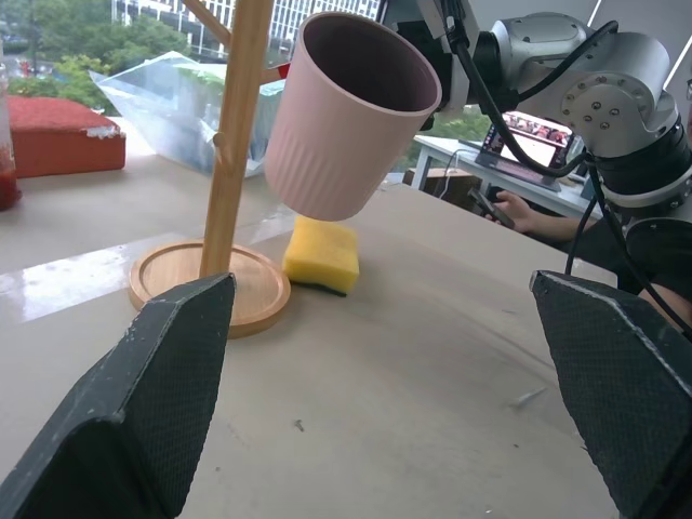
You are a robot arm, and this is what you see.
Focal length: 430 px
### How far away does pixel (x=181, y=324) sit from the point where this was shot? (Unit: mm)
Roughly 71 millimeters.

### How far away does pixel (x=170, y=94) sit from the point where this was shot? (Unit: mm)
Roughly 525 millimeters.

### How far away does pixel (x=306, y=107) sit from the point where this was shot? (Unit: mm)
Roughly 233 millimeters.

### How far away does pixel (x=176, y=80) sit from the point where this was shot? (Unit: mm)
Roughly 524 millimeters.

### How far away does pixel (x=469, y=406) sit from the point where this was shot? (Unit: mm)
Roughly 301 millimeters.

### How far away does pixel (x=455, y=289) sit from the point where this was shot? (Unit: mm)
Roughly 459 millimeters.

